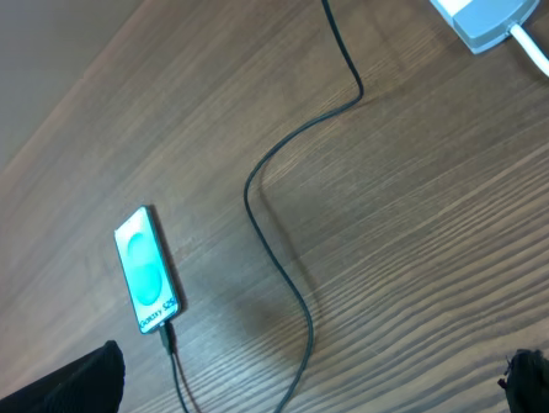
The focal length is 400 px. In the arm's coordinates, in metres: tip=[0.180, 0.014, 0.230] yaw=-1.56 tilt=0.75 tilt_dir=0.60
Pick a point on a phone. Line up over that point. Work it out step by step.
Phone: at (145, 271)
Where the gripper would land: (463, 316)
Error right in the image ≈ -0.356 m
Error up in the image ≈ 0.039 m
Image right, in the arm's axes = (cos(yaw), sin(yaw)) = (cos(-1.56), sin(-1.56)) = (0.011, -1.000)
Image up, in the arm's axes = (-sin(yaw), cos(yaw)) = (1.000, 0.011)
Move = error right * image right + error up * image up = -0.356 * (0.011, -1.000) + 0.039 * (1.000, 0.011) = (0.035, 0.356) m
Target = tip + move = (0.180, 0.014) + (0.035, 0.356) = (0.215, 0.370) m
Length of the move = sqrt(0.035^2 + 0.356^2) = 0.358 m
Lined up to begin with (within 0.02 m)? 0.358 >= 0.02, so no
